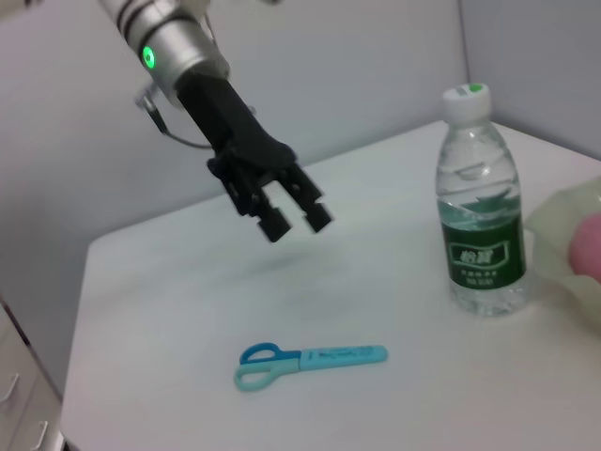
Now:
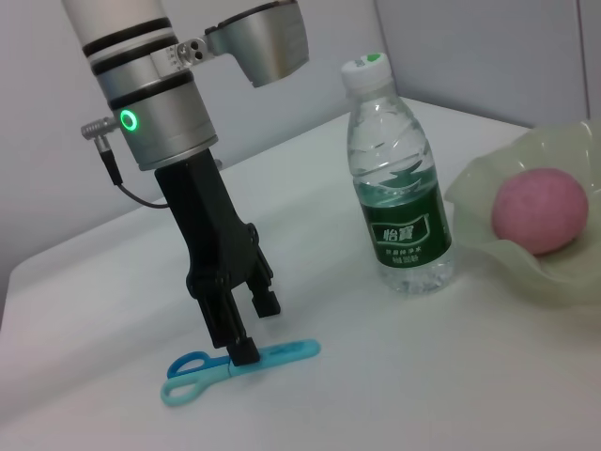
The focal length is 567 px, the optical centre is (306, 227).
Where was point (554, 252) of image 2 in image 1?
out of view
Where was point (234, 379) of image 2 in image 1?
[304, 372]
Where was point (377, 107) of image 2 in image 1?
[472, 134]
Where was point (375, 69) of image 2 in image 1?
[477, 100]
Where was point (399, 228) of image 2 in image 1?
[478, 251]
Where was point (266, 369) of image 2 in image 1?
[336, 368]
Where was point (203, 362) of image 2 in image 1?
[273, 353]
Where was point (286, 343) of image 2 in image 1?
[355, 346]
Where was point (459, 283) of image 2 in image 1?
[529, 310]
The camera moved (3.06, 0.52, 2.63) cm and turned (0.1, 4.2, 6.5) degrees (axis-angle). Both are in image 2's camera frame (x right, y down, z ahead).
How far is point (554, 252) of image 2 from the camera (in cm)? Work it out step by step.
Same point in image 1: out of view, so can't triangulate
Depth ~ 42.1 cm
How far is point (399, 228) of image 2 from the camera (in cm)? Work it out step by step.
Same point in image 1: (478, 251)
Lens distortion: small
With the camera's turn undone = (478, 251) rotated by (-0.1, -4.2, -6.5) degrees = (435, 235)
Parallax in x = 435 - 399 = 36 px
Pixels from centre = 435 - 306 = 129 px
Depth = (focal length * move right - pixels from centre * move ahead) / parallax = (567 * 3.06 - 129 * 2.63) / 36 = (1735.02 - 339.27) / 36 = 1395.75 / 36 = 38.8 cm
